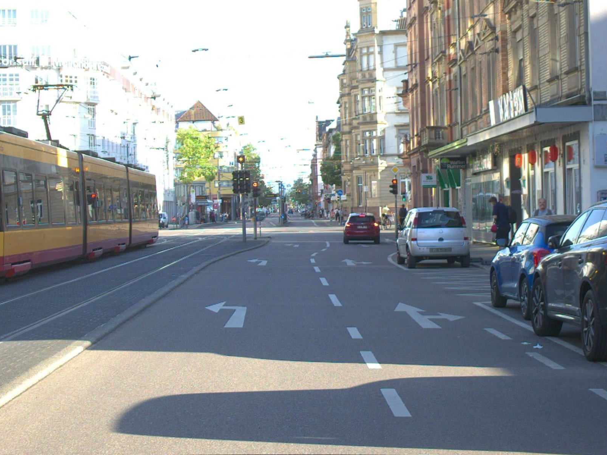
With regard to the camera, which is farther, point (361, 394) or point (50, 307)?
point (50, 307)

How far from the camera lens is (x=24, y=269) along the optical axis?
27.6 metres

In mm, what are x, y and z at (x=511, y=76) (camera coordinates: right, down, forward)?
(7185, -5206, 45109)

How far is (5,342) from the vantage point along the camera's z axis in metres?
16.2

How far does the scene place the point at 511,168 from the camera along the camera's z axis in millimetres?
45538

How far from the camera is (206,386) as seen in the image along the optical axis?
40.3 ft

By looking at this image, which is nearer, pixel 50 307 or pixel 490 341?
pixel 490 341

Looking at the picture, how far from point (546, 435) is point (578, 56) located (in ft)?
88.6

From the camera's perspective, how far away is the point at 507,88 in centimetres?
4645

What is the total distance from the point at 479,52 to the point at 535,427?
4495 centimetres

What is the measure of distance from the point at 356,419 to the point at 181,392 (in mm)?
2103

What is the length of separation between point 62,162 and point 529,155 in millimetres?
15831

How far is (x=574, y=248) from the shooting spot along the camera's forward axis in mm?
15209

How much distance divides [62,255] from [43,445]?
23.2 meters

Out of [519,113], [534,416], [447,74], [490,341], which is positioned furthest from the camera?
[447,74]

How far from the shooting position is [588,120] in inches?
1285

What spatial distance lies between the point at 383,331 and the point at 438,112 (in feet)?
176

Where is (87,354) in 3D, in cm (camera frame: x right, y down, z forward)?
(-244, 142, 1460)

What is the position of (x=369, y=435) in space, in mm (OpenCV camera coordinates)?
(484, 1519, 9580)

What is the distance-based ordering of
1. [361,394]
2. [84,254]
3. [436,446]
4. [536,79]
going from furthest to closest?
[536,79] → [84,254] → [361,394] → [436,446]

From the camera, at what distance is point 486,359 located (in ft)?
47.1

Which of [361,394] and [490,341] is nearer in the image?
[361,394]

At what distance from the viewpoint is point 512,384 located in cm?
1234
